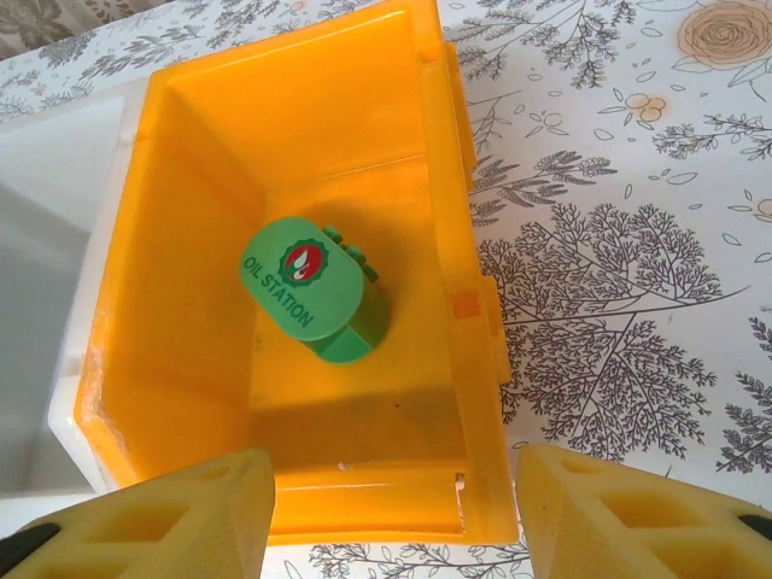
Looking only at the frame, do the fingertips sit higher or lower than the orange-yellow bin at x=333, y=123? lower
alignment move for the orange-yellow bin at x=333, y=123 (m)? 0.025 m left, 0.050 m up
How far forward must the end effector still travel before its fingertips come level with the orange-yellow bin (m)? approximately 0.148 m
